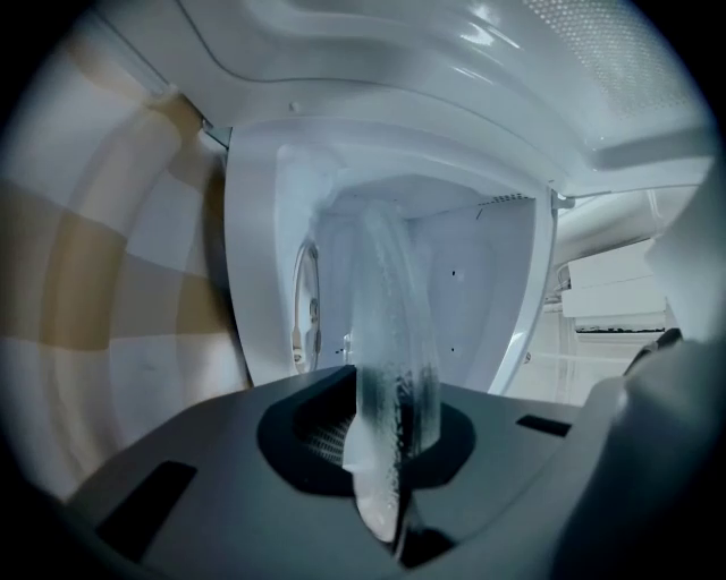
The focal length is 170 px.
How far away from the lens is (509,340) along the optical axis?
4.69 inches

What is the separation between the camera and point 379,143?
6.8cm

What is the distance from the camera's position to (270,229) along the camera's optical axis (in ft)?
0.248

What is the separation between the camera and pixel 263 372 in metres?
0.095

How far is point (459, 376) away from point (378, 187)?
0.262 meters

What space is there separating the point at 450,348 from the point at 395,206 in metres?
0.242

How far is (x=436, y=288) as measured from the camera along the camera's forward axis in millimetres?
273

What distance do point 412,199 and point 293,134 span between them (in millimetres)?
197

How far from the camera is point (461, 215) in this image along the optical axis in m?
0.182

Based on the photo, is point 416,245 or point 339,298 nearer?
point 416,245

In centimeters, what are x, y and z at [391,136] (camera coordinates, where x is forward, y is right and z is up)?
(6.4, 1.3, 7.1)

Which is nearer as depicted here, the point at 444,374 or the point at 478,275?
the point at 478,275

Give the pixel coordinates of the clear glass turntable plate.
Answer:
(390, 317)

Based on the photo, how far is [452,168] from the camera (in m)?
0.081

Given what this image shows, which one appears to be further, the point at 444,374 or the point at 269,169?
the point at 444,374

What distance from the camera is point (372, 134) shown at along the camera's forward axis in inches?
2.50

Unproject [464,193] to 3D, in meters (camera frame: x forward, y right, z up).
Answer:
(0.138, 0.096, 0.091)

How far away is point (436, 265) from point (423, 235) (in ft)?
0.199
